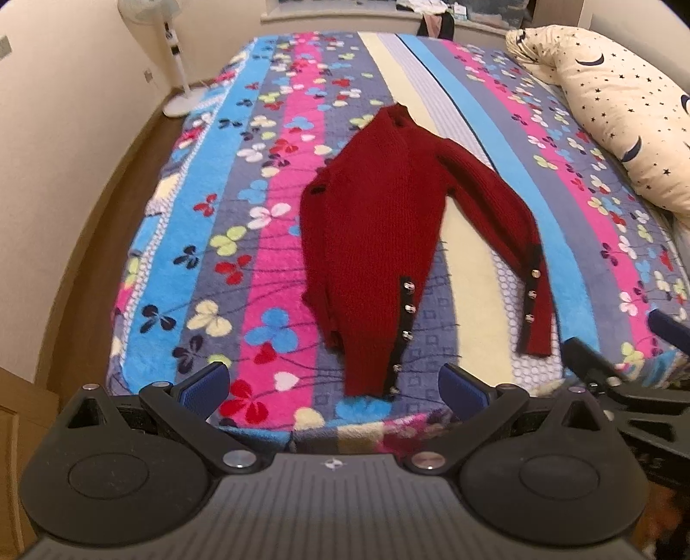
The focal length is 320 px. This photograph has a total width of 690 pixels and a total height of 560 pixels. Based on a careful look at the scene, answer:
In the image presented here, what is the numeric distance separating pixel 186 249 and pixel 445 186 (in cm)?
50.8

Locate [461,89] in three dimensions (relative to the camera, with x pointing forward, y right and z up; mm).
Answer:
(904, 444, 702)

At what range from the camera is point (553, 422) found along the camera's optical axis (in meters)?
0.07

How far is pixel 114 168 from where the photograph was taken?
132.6 cm

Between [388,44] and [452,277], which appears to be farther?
[388,44]

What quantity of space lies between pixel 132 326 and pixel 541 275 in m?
0.67

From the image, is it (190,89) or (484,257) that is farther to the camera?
(190,89)

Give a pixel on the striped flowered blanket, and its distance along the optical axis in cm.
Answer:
(207,259), 52.2 cm

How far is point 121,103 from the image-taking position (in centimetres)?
126.4

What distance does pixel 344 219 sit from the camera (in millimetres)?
491

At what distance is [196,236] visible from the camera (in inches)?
21.66

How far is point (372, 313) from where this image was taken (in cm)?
41.3

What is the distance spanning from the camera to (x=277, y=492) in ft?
0.17

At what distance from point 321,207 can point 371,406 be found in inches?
13.29

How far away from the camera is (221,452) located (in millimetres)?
61

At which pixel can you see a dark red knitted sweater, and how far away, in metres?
(380, 224), 0.472 metres

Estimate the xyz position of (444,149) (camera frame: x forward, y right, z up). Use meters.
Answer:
(0.631, 0.242, 0.309)

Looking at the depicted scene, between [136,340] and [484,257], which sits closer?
[136,340]

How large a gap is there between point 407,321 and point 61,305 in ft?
4.44
